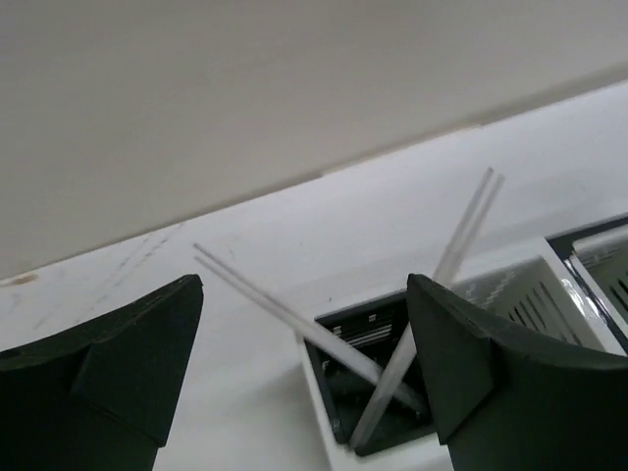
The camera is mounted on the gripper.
> Which lies at the greater depth: the surface at [254, 211] or the surface at [144, 80]?
Options: the surface at [254, 211] | the surface at [144, 80]
the surface at [254, 211]
> how much further back is the surface at [295, 53] compared to the surface at [52, 37]
Options: 3.0 inches | 1.6 inches
3.0 inches
> The surface at [52, 37] is how far from the surface at [302, 258]?
Options: 22.8 inches | 11.1 inches
11.1 inches
> How far is the surface at [295, 53] from the surface at [144, 80]?
Options: 1.0 inches | 5.1 inches | 1.8 inches | 3.0 inches
5.1 inches
> What's nearer the camera in this picture, the surface at [473, 103] or the surface at [494, 356]?
Options: the surface at [494, 356] | the surface at [473, 103]
the surface at [494, 356]
> Estimate the distance between the camera and the surface at [302, 258].
Options: 24.7 inches | 16.7 inches | 11.3 inches
16.7 inches
> Determine the distance from the surface at [494, 356] to the surface at [254, 211].
Options: 23.0 inches | 16.0 inches | 11.1 inches | 33.1 inches
16.0 inches
